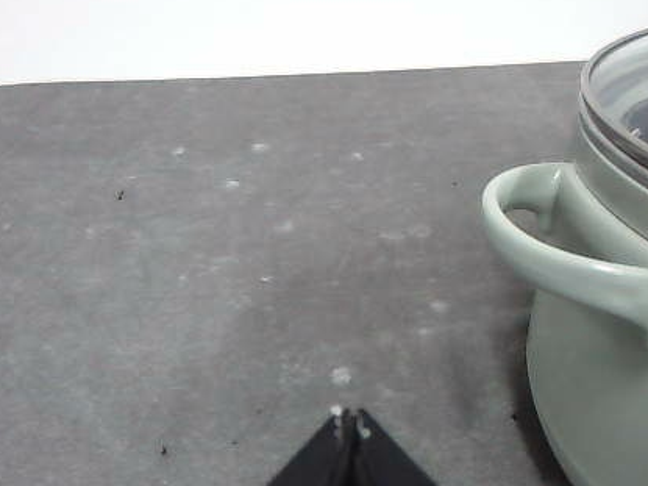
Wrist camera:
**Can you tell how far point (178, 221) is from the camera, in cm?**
About 47.1 centimeters.

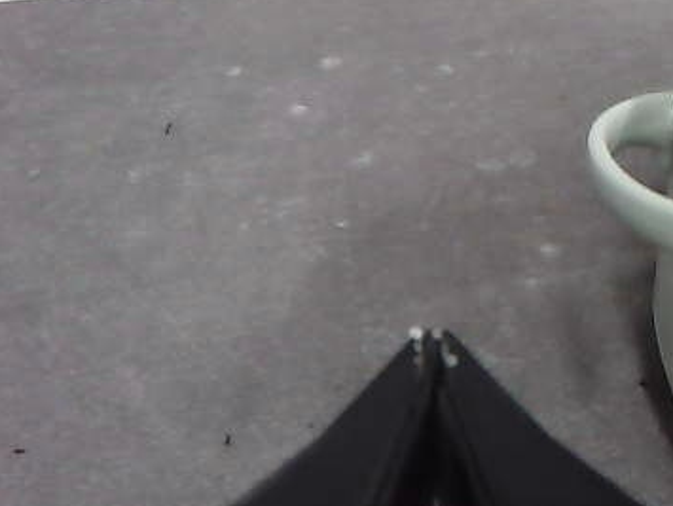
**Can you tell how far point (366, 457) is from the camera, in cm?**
About 9.3 centimeters.

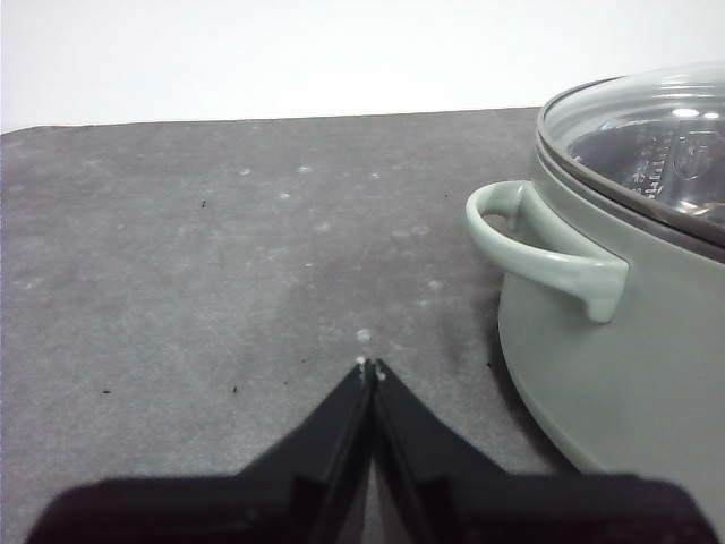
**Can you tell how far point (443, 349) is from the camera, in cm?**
About 31.6 centimeters.

